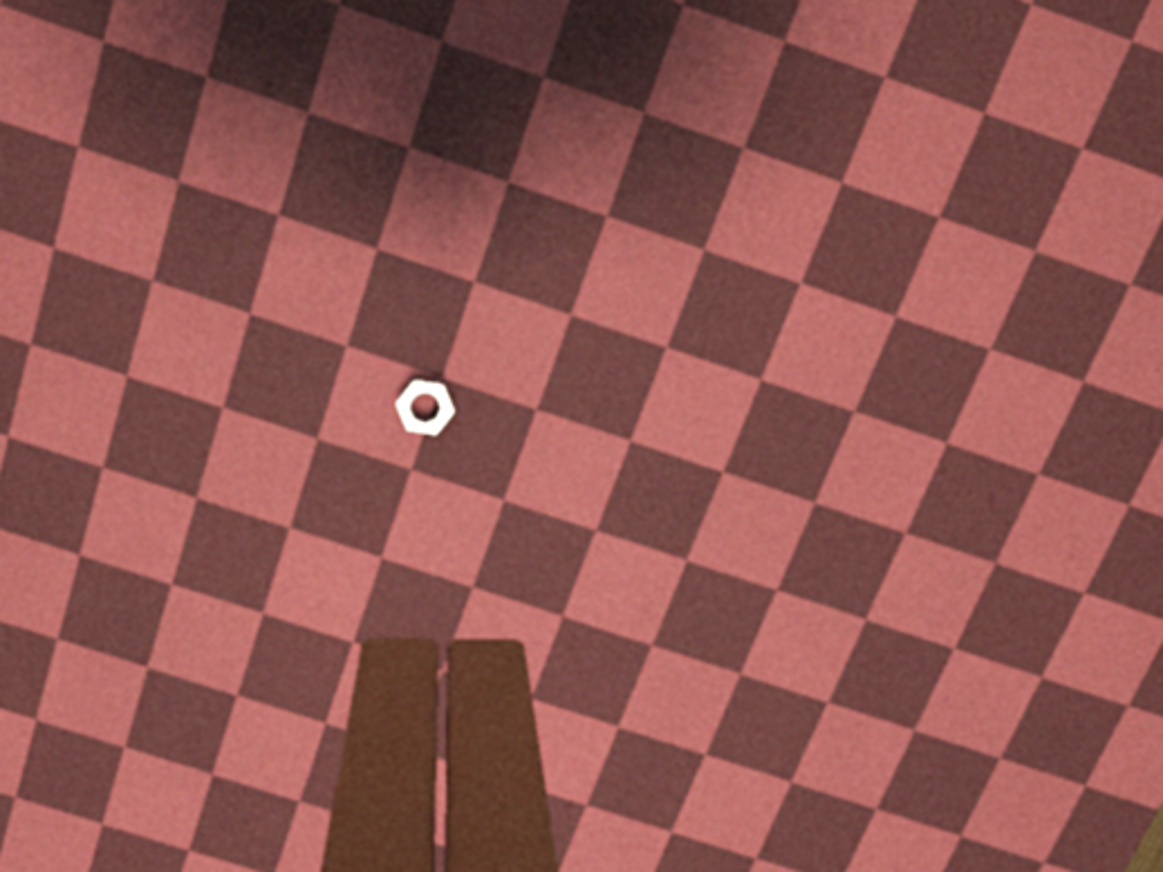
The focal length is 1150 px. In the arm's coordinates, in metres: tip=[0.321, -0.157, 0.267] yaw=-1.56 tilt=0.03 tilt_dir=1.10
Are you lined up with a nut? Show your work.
Nut: pixel (417, 420)
Where the gripper would land: (462, 410)
Error right in the picture: about -0.012 m
Error up in the picture: about -0.002 m
Picture right, in the arm's axes = (cos(yaw), sin(yaw)) = (cos(-1.56), sin(-1.56)) = (0.011, -1.000)
Picture up, in the arm's axes = (-sin(yaw), cos(yaw)) = (1.000, 0.011)
Move = error right * picture right + error up * picture up = -0.012 * (0.011, -1.000) + (-0.002) * (1.000, 0.011) = (-0.002, 0.012) m
Goal = tip + move = (0.321, -0.157) + (-0.002, 0.012) = (0.319, -0.145) m
Length of the move = sqrt((-0.002)^2 + 0.012^2) = 0.012 m
Lined up (within 0.02 m)? 0.012 < 0.02, so yes
